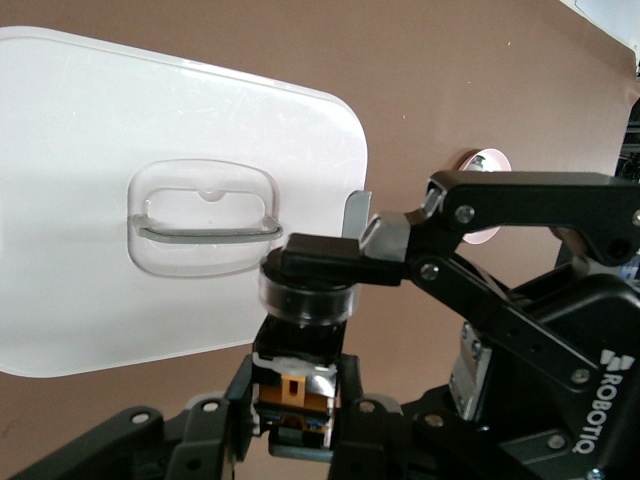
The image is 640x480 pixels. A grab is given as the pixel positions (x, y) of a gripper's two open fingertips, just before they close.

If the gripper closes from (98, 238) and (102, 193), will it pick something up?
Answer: No

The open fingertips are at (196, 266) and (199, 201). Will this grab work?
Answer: Yes

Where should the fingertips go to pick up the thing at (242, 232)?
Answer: [[212, 253], [213, 216]]

